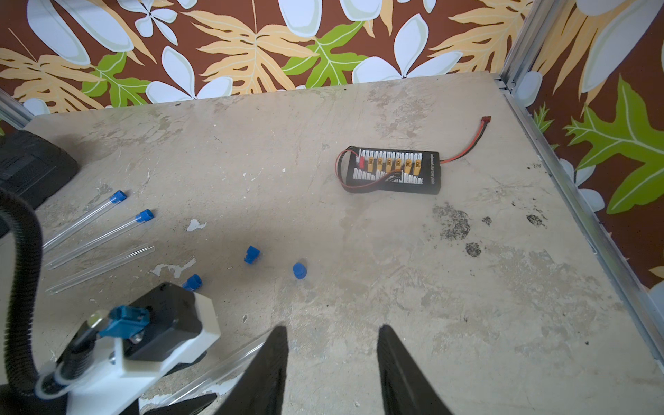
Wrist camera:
Between the blue stopper located at (298,268) and the unplugged tube located at (146,248), my fingertips are closest to the blue stopper.
